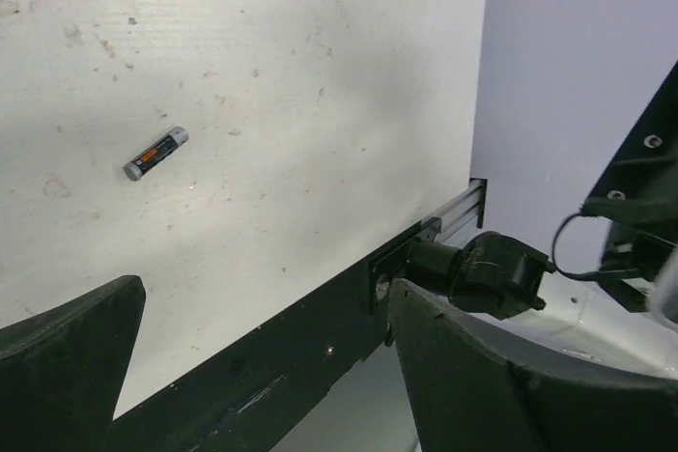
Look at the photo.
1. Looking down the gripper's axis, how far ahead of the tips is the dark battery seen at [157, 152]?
0.101 m
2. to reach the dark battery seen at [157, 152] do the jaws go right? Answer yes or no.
no
